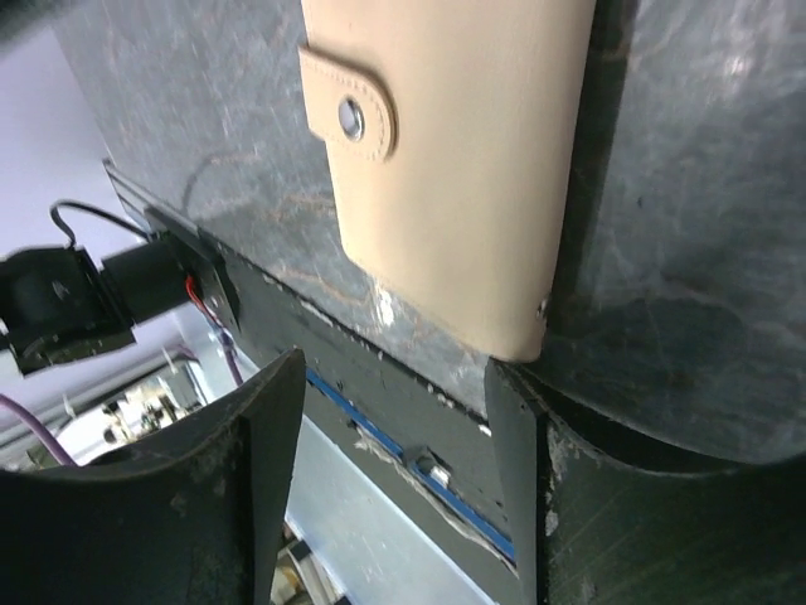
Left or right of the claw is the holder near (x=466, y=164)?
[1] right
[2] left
1

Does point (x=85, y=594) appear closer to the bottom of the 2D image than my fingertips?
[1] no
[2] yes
2

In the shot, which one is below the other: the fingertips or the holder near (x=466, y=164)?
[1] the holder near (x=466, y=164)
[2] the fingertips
2

